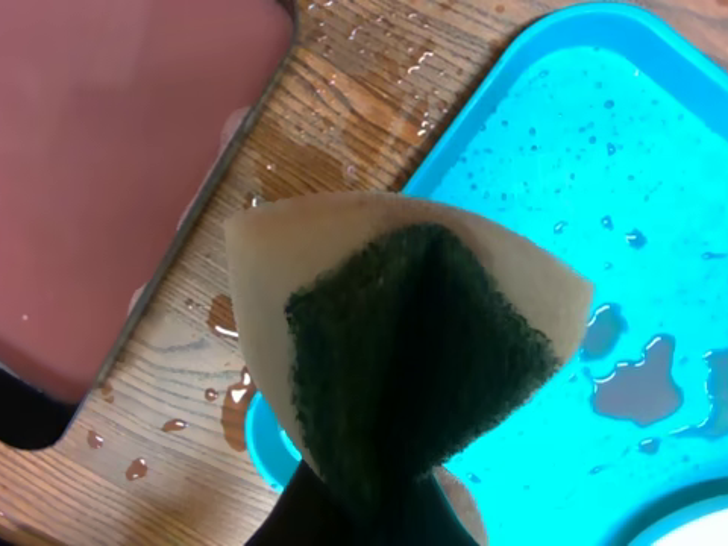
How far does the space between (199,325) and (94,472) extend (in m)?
0.127

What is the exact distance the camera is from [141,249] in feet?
0.867

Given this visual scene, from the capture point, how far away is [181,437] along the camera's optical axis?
0.973 ft

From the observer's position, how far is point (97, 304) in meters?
0.274

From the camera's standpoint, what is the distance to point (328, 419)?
59 millimetres

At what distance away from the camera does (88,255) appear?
26.7 cm

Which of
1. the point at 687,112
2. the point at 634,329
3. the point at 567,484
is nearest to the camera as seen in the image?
the point at 687,112

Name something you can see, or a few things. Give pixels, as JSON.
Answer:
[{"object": "sponge", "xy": [404, 342]}]

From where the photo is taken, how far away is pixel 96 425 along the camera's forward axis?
298 mm

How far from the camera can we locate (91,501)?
0.313m

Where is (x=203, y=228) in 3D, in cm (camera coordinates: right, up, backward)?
(-8.6, 2.4, -26.3)

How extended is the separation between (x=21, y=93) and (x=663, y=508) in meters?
0.417

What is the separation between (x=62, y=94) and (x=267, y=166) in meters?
0.109

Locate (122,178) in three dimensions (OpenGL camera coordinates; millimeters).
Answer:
(-126, 49, -255)

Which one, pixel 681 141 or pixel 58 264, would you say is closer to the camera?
pixel 681 141

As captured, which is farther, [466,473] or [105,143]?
[466,473]

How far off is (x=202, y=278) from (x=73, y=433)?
0.444 feet

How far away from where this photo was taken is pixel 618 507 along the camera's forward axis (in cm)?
28.5
